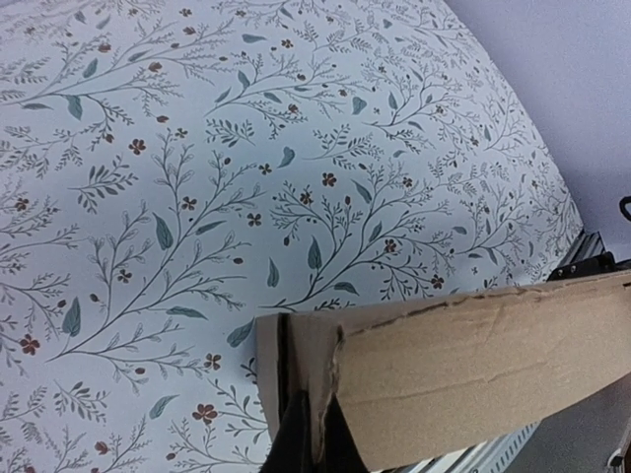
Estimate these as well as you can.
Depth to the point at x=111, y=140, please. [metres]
The depth is 0.279 m.

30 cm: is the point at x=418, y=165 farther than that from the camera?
yes

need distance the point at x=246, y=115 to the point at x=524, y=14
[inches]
Around 26.5 in.

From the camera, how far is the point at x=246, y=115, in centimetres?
Depth: 33.9 cm.

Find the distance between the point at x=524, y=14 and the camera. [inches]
Looks like 21.0 in.

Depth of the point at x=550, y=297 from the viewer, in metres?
0.131 m or so.

